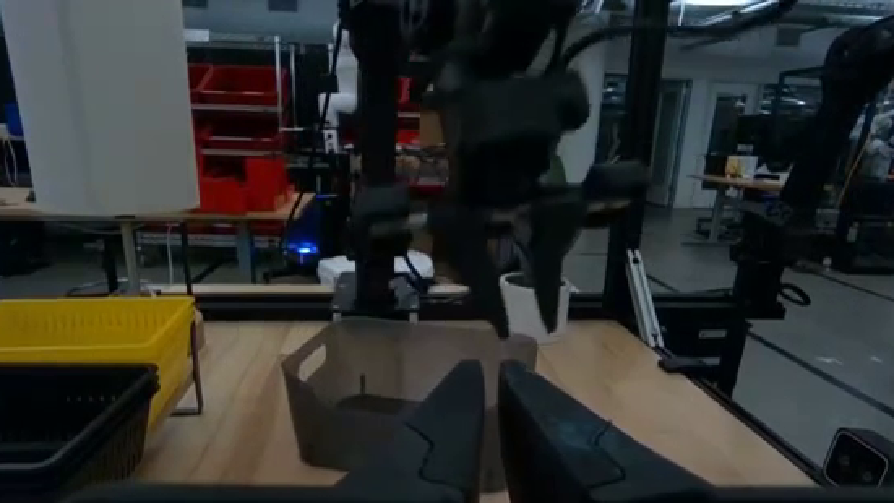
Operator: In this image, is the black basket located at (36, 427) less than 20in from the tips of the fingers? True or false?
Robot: true
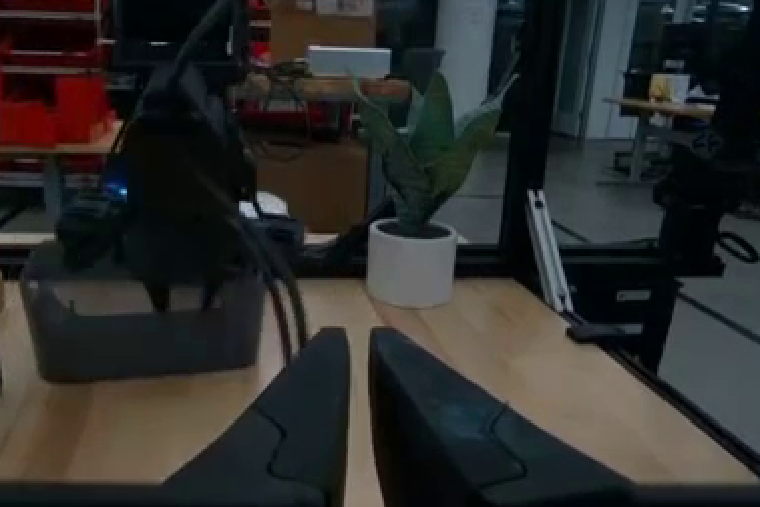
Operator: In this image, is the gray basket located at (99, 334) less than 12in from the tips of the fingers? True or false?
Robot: false
